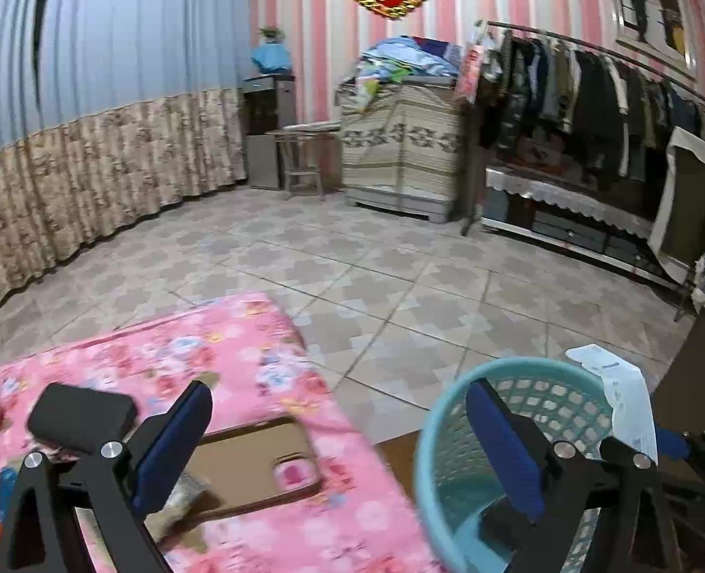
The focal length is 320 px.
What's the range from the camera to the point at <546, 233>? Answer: 5.5 ft
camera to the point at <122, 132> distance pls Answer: 5.5 ft
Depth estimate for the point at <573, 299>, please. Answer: 4.2 ft
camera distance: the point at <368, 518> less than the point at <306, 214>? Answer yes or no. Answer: Yes
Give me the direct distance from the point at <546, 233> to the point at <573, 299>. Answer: 1.9 ft
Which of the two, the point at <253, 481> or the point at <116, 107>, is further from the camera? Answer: The point at <116, 107>
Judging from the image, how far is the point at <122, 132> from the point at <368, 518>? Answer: 8.5 ft
